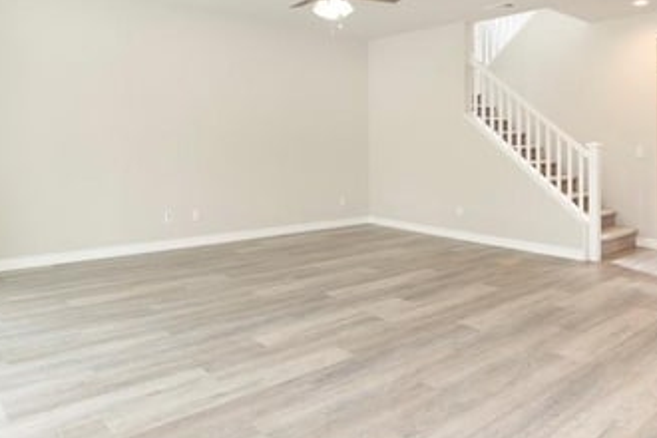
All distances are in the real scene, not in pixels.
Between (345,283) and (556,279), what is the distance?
73.5 inches

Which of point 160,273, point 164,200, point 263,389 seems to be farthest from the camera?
point 164,200

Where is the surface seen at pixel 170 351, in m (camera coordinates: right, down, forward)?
(-0.90, 0.75, 3.50)

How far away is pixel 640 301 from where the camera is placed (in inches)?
160

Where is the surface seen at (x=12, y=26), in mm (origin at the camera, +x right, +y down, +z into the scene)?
(-2949, -1848, 5457)

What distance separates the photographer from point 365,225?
8.00 meters

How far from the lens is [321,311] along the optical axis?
163 inches

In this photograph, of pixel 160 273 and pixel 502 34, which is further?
pixel 502 34

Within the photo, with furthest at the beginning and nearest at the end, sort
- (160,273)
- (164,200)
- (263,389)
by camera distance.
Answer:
(164,200), (160,273), (263,389)

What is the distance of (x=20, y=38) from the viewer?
5.51 m

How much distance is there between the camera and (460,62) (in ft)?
21.9

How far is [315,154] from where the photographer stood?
301 inches

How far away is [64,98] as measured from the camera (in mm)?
5776

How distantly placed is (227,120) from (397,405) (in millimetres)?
4842

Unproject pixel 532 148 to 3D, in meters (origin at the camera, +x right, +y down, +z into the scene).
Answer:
(2.64, -0.91, 6.76)

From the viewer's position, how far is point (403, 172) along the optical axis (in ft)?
25.2

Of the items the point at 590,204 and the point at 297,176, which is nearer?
the point at 590,204

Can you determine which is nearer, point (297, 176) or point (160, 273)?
point (160, 273)

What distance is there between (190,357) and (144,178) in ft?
11.1

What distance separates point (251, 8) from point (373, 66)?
233cm

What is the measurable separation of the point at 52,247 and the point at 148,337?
269 centimetres

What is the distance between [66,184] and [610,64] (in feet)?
20.3

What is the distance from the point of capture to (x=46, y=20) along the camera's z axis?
5586 mm
